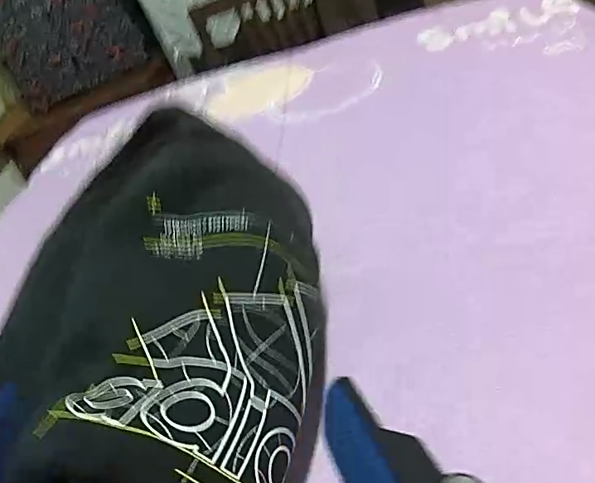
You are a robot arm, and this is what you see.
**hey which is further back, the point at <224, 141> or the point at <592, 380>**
The point at <224, 141>.

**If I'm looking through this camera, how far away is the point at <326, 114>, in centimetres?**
53.7 centimetres.

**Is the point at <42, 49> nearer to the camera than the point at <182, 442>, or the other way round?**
The point at <182, 442>.

